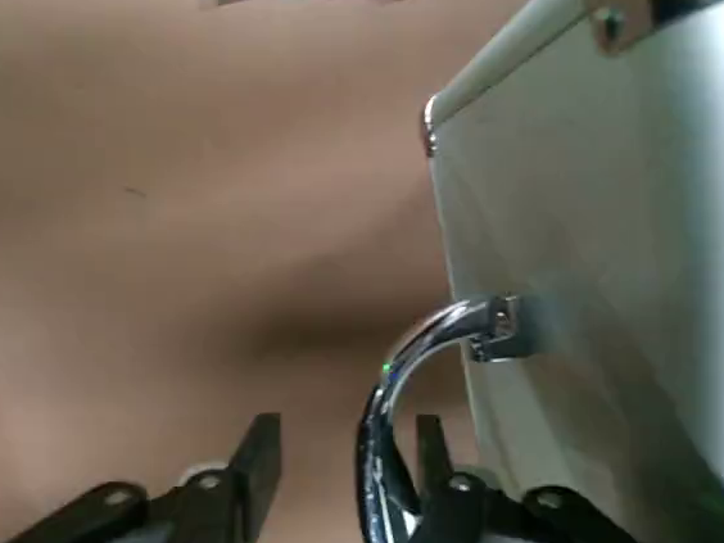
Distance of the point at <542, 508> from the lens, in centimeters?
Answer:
9.6 centimetres
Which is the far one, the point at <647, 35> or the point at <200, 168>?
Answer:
the point at <200, 168>
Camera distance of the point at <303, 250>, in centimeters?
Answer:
35.9 centimetres
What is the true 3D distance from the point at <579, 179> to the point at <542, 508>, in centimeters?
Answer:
6.8 centimetres
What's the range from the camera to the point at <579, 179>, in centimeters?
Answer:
10.4 centimetres
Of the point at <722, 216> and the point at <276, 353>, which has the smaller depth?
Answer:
the point at <722, 216>
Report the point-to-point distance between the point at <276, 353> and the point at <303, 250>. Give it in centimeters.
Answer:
8.1 centimetres
